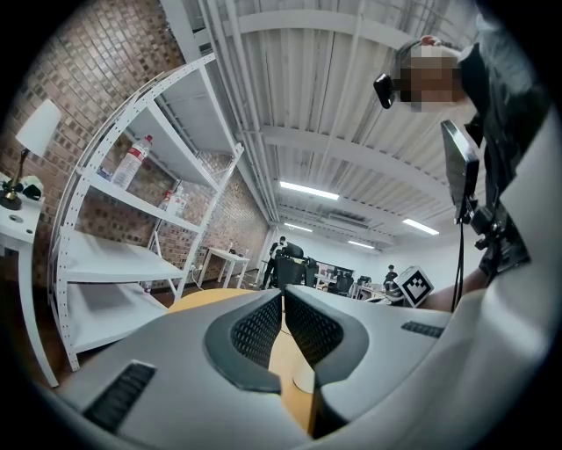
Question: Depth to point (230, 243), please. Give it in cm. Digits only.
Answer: 285

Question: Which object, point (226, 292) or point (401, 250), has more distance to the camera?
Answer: point (401, 250)

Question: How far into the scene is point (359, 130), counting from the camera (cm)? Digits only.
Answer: 155

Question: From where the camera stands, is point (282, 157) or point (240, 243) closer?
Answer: point (282, 157)

